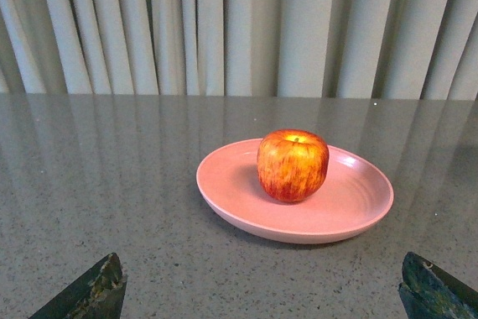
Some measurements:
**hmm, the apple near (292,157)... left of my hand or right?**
Right

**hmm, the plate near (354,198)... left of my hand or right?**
Right

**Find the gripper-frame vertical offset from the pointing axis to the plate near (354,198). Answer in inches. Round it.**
Down: 4 inches

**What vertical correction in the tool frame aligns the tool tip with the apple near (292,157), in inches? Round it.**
Down: 2 inches

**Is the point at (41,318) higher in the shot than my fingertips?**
No

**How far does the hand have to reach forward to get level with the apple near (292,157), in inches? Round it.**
8 inches

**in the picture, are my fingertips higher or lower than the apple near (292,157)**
Lower

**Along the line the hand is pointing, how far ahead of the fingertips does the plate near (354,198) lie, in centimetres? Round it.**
21 centimetres

